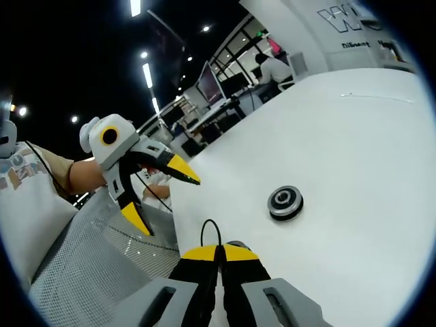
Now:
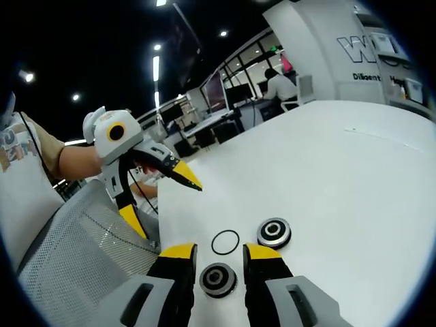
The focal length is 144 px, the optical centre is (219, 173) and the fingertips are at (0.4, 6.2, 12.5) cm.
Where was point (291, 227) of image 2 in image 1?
[301, 193]
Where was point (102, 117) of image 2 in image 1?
[95, 125]
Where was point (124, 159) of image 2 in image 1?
[123, 162]
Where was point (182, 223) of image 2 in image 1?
[192, 215]
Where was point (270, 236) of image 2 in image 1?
[281, 205]
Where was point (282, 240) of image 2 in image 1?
[294, 206]
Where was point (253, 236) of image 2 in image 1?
[264, 209]
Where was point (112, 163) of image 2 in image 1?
[111, 168]
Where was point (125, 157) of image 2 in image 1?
[124, 160]
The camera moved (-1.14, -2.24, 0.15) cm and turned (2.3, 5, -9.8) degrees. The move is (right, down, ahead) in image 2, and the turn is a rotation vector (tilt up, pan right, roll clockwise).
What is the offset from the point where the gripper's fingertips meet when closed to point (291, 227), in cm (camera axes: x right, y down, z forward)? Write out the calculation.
Same point in image 1: (301, 193)
Lens distortion: too large to triangulate
Depth: about 16.4 cm
Right of the camera: about 9.6 cm
Down from the camera: about 7.2 cm
Offset = (right, down, depth) - fingertips = (9.6, 7.2, 16.4) - (0.4, 6.2, 12.5) = (9.2, 1.0, 3.9) cm
If I closed now, would that point be between the fingertips? no
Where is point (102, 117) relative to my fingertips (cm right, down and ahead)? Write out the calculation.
Same point in image 1: (95, 125)
Lens distortion: too large to triangulate
Depth: about 14.1 cm
Right of the camera: about -16.5 cm
Down from the camera: about -7.9 cm
Offset = (right, down, depth) - fingertips = (-16.5, -7.9, 14.1) - (0.4, 6.2, 12.5) = (-16.9, -14.1, 1.6) cm
If I closed now, would that point be between the fingertips? no
